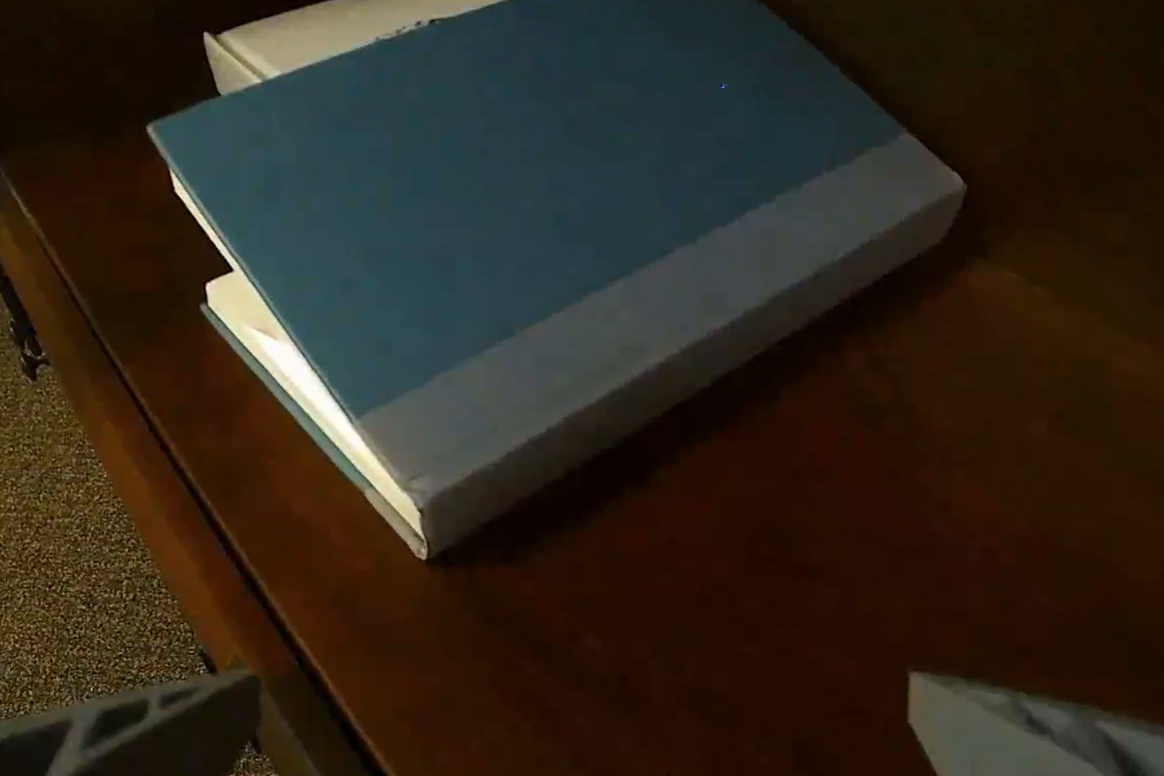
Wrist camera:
Input: I'm curious how long the blue book is. (in centimeters) Round it.
Output: 24 centimeters
